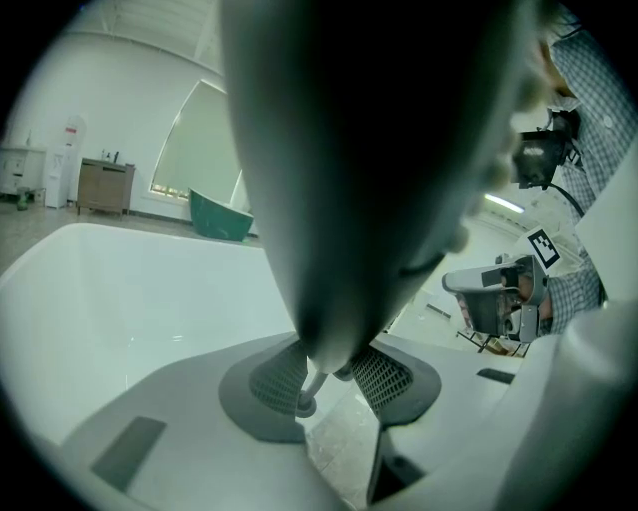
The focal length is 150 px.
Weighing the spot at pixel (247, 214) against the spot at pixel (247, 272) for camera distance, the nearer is the spot at pixel (247, 272).
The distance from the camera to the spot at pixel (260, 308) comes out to 84.8 cm.
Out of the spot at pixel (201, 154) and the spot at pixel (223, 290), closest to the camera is the spot at pixel (223, 290).
